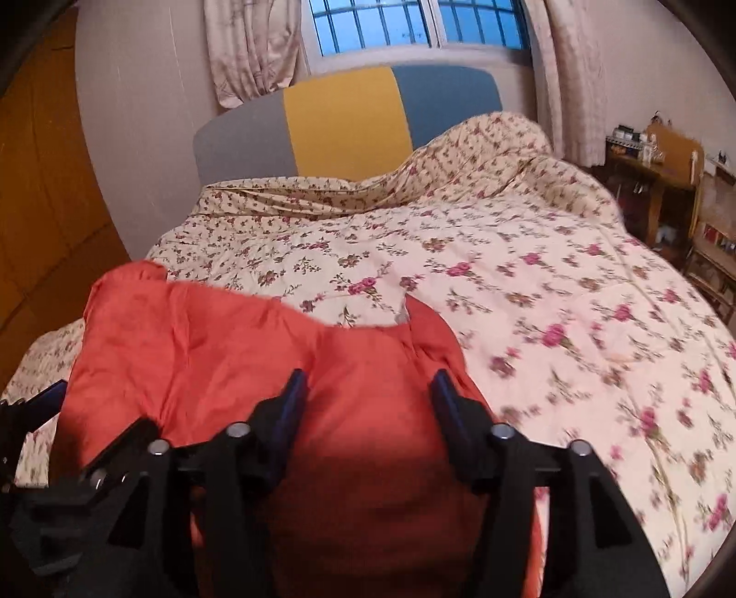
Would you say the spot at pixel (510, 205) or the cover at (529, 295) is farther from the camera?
The spot at pixel (510, 205) is deeper.
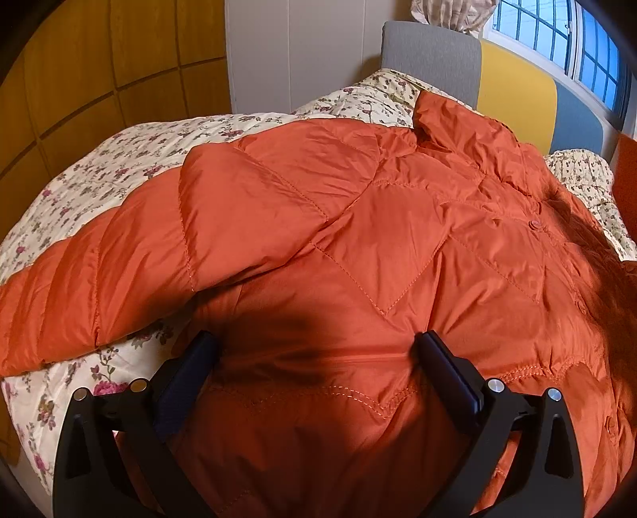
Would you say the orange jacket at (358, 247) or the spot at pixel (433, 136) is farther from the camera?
The spot at pixel (433, 136) is deeper.
